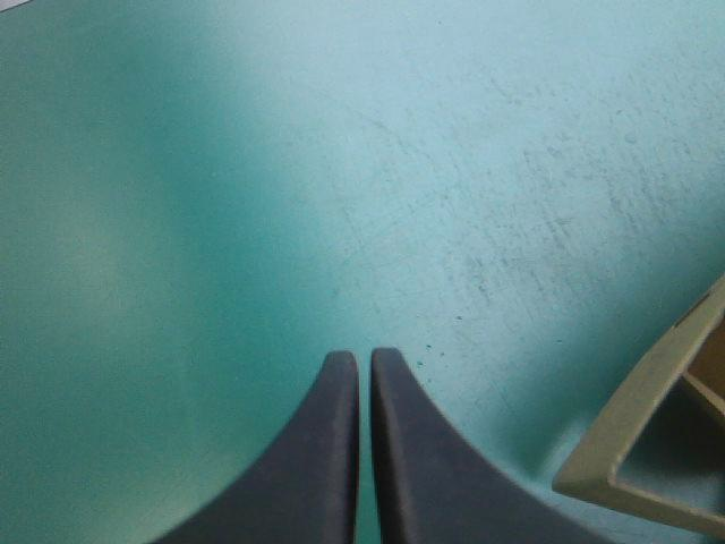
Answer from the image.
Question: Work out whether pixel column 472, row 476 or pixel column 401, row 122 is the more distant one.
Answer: pixel column 401, row 122

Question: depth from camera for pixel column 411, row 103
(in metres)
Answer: 0.461

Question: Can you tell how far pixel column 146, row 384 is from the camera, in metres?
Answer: 0.403

